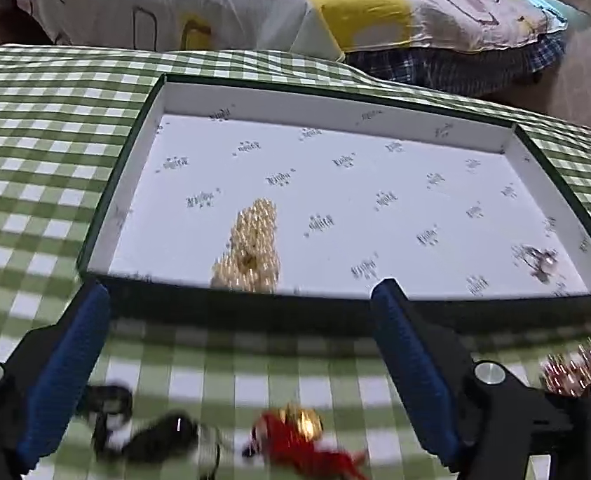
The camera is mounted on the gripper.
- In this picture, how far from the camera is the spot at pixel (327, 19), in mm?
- Roughly 487 millimetres.
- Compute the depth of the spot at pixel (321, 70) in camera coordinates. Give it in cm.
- Roughly 46.9 centimetres.
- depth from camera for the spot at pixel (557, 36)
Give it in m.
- Roughly 1.222 metres.
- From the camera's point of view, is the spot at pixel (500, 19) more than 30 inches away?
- Yep.
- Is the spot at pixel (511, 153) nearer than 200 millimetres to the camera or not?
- Nope.
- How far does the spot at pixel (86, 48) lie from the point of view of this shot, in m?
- Roughly 0.453 metres.
